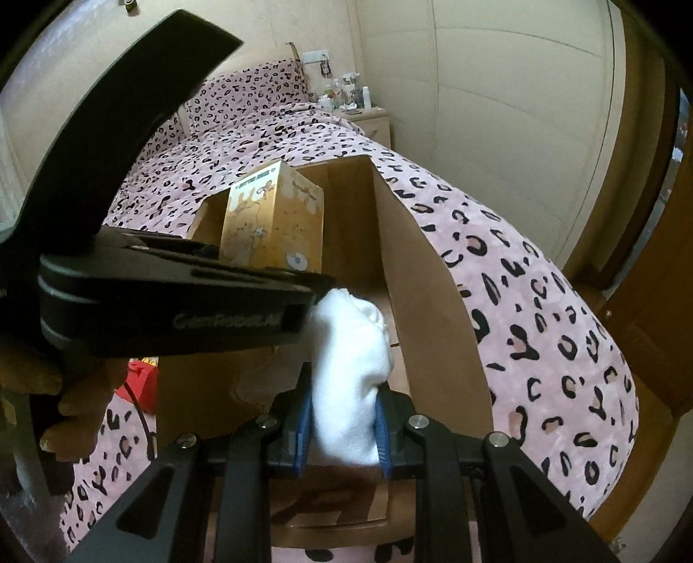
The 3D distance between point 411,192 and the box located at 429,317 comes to 35.0 cm.
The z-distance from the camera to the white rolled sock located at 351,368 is 9.1 cm.
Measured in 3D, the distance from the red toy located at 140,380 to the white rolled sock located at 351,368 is 30.1 cm.
